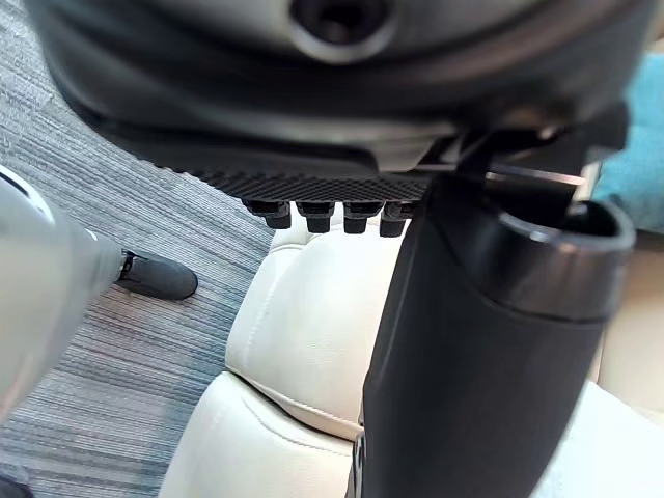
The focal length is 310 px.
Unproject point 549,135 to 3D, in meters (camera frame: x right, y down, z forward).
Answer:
(0.032, -0.020, 0.047)

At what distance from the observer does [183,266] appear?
0.56 m

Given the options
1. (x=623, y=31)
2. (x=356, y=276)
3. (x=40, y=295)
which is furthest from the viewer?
(x=356, y=276)

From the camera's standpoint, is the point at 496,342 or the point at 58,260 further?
the point at 58,260

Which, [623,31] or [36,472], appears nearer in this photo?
[623,31]

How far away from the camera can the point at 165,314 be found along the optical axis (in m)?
0.56

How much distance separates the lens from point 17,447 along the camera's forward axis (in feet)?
1.47

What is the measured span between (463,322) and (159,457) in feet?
2.32

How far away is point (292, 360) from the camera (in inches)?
10.98

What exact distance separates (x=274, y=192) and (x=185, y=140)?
33 millimetres

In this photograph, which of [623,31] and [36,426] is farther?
[36,426]

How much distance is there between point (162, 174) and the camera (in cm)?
55.3

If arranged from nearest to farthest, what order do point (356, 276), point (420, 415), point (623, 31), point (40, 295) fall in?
point (623, 31), point (420, 415), point (40, 295), point (356, 276)

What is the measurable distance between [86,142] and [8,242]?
48.1cm

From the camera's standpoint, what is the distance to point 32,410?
0.46 meters

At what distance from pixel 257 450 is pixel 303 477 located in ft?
0.19

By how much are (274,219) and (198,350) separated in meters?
0.56

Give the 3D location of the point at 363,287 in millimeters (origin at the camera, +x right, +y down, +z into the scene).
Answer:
(20, 23, 321)

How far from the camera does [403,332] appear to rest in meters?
0.06

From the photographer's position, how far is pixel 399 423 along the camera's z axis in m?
0.06

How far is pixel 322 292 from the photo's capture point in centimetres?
29.3

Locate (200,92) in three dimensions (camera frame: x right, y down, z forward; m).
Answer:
(-0.021, -0.025, 0.044)

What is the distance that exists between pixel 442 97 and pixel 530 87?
0.01m
